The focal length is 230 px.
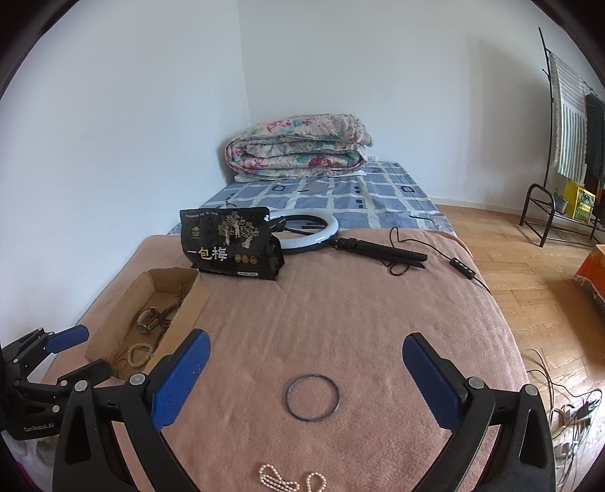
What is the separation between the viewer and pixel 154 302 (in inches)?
17.27

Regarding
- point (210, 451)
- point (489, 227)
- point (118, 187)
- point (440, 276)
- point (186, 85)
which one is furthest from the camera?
point (489, 227)

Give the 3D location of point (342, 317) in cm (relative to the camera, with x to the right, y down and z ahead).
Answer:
(6.4, 9.2, 38.2)

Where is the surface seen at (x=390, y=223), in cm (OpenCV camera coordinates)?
(25.8, -11.8, 66.1)

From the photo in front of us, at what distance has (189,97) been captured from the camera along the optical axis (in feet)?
2.501

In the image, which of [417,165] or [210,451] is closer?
[210,451]

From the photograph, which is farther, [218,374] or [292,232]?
[292,232]

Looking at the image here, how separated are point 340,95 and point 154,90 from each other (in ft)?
3.779

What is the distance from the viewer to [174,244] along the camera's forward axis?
64.6 centimetres

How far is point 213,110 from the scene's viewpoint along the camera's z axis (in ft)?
3.176

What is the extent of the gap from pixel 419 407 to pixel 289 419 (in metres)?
0.169

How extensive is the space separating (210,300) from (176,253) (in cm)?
27.2

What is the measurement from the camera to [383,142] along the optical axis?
1.385 meters

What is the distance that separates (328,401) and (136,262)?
666mm

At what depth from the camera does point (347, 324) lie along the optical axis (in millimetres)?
369

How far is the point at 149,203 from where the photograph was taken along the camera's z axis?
2.232ft

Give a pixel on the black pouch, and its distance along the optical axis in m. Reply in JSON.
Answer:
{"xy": [231, 242], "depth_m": 0.471}

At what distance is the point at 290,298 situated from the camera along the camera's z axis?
0.433 m

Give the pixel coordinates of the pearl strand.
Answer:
(276,479)
